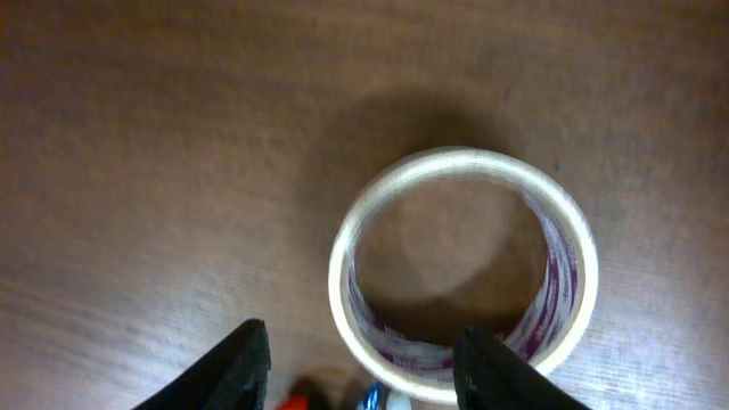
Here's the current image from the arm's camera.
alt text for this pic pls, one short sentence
Wrist-camera view of a roll of tape on a dark wooden surface near a black gripper.
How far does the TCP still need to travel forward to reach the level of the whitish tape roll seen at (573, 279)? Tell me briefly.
Roughly 2.7 centimeters.
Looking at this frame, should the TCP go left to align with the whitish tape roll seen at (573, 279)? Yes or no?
no
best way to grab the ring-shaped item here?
Pinch its rim, one finger inside the hole
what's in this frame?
A whitish roll of tape lies flat on a brown wood-grain surface, with two black gripper fingers at the bottom edge and small red, blue and white items partly visible between them.
